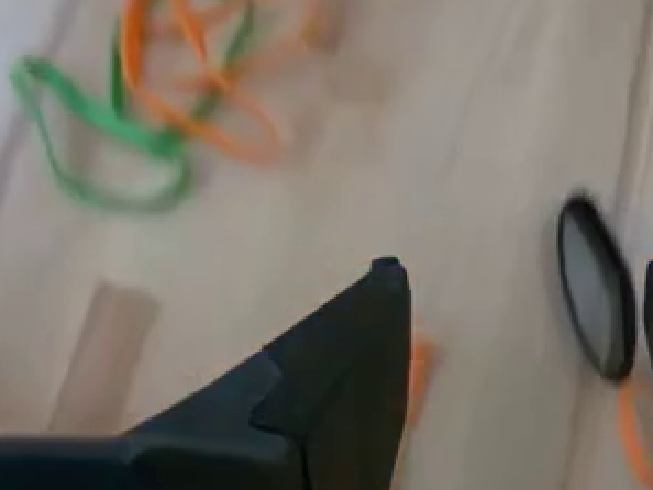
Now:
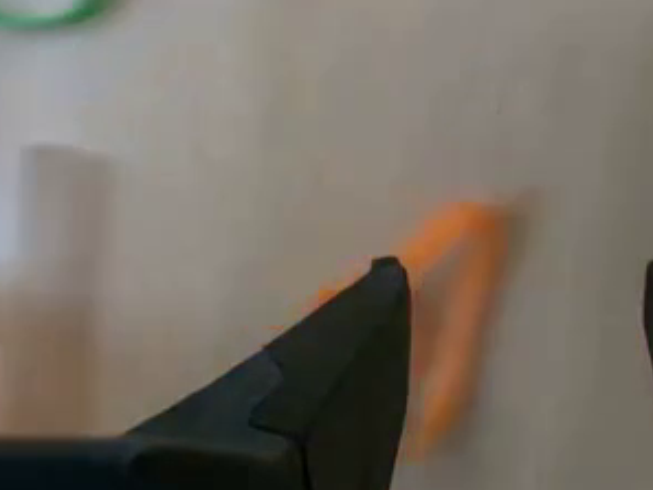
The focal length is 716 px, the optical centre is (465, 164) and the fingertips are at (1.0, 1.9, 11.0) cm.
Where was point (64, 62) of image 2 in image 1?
[143, 232]
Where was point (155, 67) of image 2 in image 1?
[207, 241]
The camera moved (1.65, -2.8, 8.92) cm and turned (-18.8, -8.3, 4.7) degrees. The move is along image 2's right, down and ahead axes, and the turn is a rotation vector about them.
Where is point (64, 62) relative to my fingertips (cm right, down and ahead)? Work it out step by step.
Same point in image 1: (143, 232)
Lens distortion: small
With the camera's turn undone = (143, 232) rotated by (18.8, 8.3, -4.7) degrees = (254, 18)
Parallax in x = 254 - 64 = 190 px
Pixels from centre = 254 - 465 = -211 px
Depth = (focal length * move right - pixels from centre * move ahead) / parallax = (716 * 1.65 - (-211) * 8.92) / 190 = (1181.4 - (-1882.12)) / 190 = 3063.52 / 190 = 16.1 cm
Right of the camera = (x - centre x) * depth / focal length = (64 - 465) * 16.1 / 716 = -9.0 cm
Down from the camera = (y - centre y) * depth / focal length = (62 - 164) * 16.1 / 716 = -2.3 cm
From the fingertips = (right, down, depth) - fingertips = (-9.0, -2.3, 16.1) - (1.0, 1.9, 11.0) = (-10.0, -4.2, 5.1) cm
Between the fingers? no
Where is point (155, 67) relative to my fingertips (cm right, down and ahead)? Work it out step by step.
Same point in image 1: (207, 241)
Lens distortion: small
With the camera's turn undone = (207, 241) rotated by (18.8, 8.3, -4.7) degrees = (314, 21)
Parallax in x = 314 - 155 = 159 px
Pixels from centre = 314 - 465 = -151 px
Depth = (focal length * move right - pixels from centre * move ahead) / parallax = (716 * 1.65 - (-151) * 8.92) / 159 = (1181.4 - (-1346.92)) / 159 = 2528.32 / 159 = 15.9 cm
Right of the camera = (x - centre x) * depth / focal length = (155 - 465) * 15.9 / 716 = -6.9 cm
Down from the camera = (y - centre y) * depth / focal length = (67 - 164) * 15.9 / 716 = -2.2 cm
From the fingertips = (right, down, depth) - fingertips = (-6.9, -2.2, 15.9) - (1.0, 1.9, 11.0) = (-7.9, -4.1, 4.9) cm
Between the fingers? no
